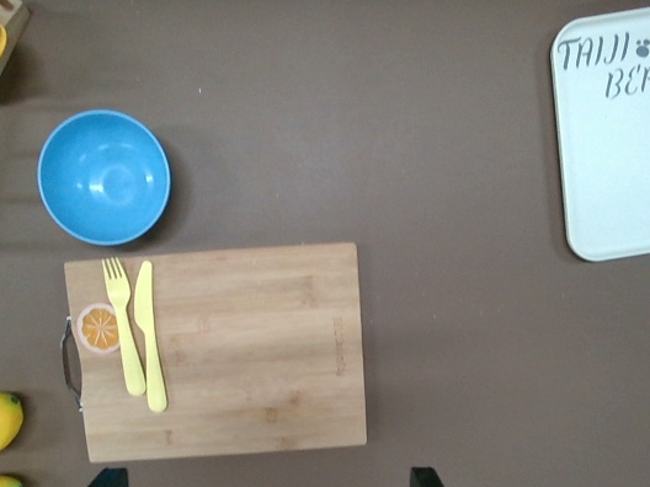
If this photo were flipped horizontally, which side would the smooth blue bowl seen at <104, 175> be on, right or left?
right

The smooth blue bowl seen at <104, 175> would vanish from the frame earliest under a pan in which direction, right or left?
right

